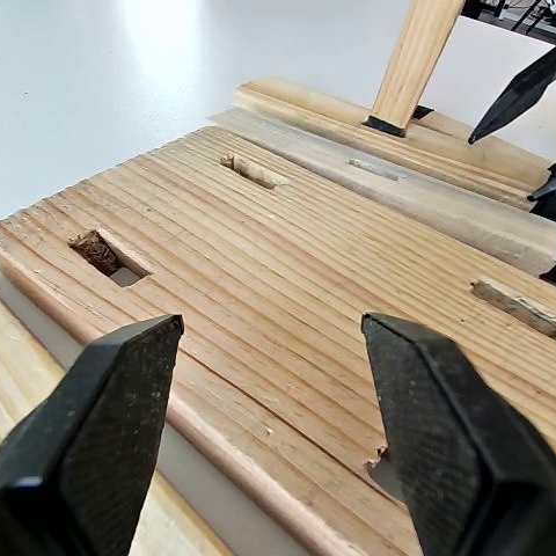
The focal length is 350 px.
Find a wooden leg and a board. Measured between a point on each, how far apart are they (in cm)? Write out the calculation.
Wooden leg: at (430, 20), depth ≈ 20.9 cm
Board: at (236, 240), depth ≈ 16.2 cm
Difference in the image plane ≈ 17.9 cm
Depth difference = 20.9 − 16.2 = 4.7 cm
Straight-line distance = √(difference in the image plane² + depth difference²) = √(17.9² + 4.7²) = 18.5 cm
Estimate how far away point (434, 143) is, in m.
0.25
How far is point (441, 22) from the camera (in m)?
0.21
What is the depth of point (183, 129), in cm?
25.9
